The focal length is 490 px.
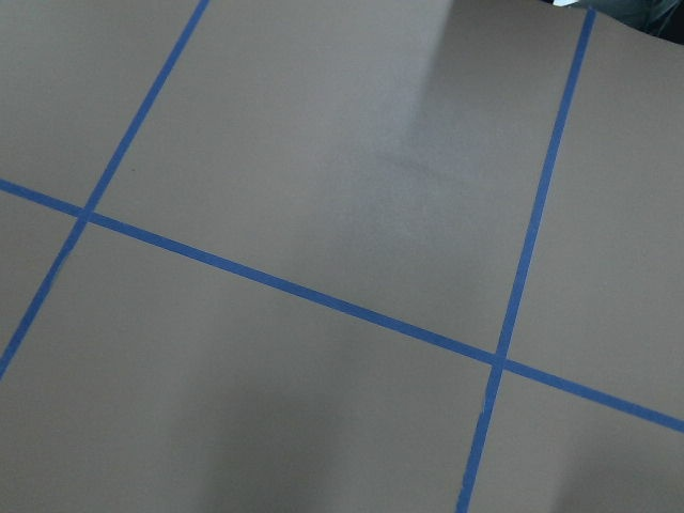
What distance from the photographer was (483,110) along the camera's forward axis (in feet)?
1.674

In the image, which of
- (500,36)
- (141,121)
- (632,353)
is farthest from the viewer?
(500,36)

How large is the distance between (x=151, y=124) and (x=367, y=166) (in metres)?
0.218

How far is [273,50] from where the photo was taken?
521 mm

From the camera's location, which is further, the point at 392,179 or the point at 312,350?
the point at 392,179

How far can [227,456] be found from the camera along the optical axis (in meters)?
0.405

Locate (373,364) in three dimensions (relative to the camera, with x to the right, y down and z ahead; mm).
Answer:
(26, 96, 432)

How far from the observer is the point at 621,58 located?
0.533 m

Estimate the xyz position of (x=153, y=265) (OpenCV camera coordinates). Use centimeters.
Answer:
(-17.3, 1.0, 44.9)

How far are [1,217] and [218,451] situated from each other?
0.295 metres

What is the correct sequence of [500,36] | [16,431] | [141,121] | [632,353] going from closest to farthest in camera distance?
[16,431]
[632,353]
[141,121]
[500,36]

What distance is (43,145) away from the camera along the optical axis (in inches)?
18.84

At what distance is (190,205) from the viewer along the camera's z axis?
0.467 meters

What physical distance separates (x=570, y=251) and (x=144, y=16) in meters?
0.499

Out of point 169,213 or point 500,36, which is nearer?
point 169,213

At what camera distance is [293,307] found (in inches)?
17.46

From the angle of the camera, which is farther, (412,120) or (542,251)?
(412,120)

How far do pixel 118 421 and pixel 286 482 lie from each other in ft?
0.488

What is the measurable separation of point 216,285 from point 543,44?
0.429m

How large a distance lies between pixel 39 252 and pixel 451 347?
1.252 ft

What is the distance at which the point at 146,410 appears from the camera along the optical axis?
41.3 cm

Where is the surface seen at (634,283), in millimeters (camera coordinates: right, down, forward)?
(273, 27, 463)

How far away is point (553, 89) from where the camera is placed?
0.520m
